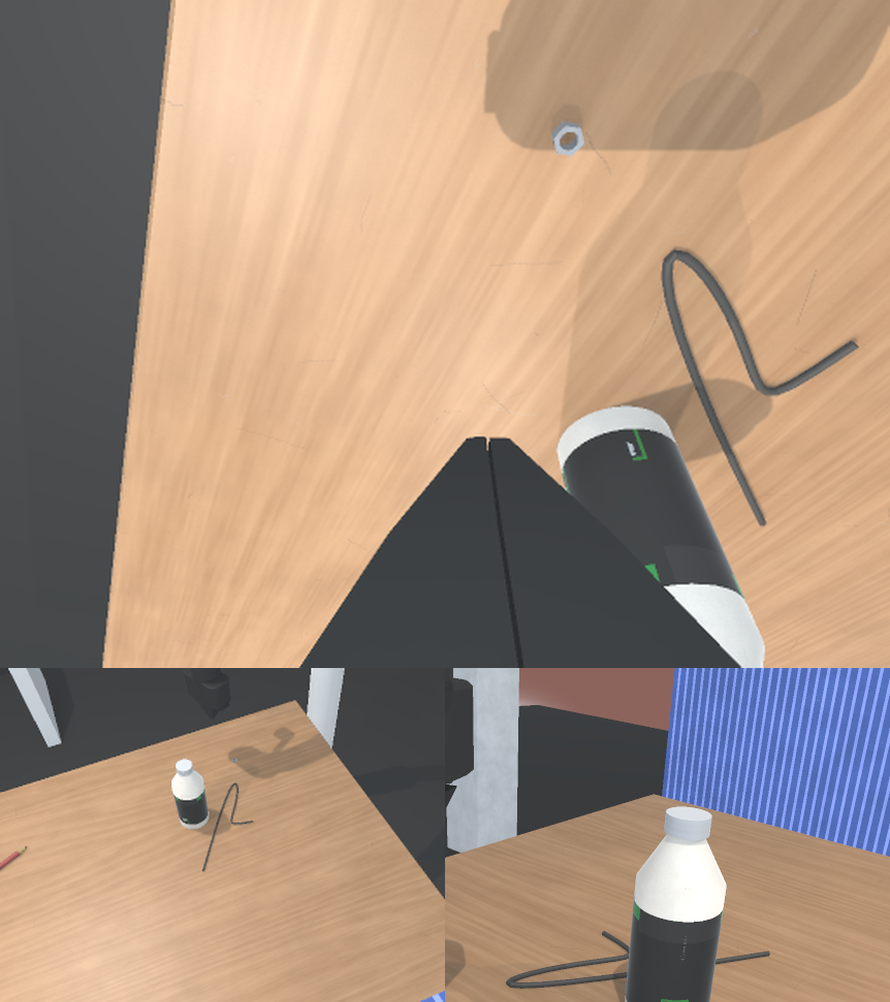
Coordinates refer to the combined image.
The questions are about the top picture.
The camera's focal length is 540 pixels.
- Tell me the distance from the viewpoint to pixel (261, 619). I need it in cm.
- Roughly 42.7 centimeters from the viewpoint.
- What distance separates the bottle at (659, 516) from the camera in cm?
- It's 23.0 centimeters away.
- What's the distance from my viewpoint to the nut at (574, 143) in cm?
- 19.1 centimeters, roughly.
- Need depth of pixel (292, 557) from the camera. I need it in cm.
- 36.8 centimeters.
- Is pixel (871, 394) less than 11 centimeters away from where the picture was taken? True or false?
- False
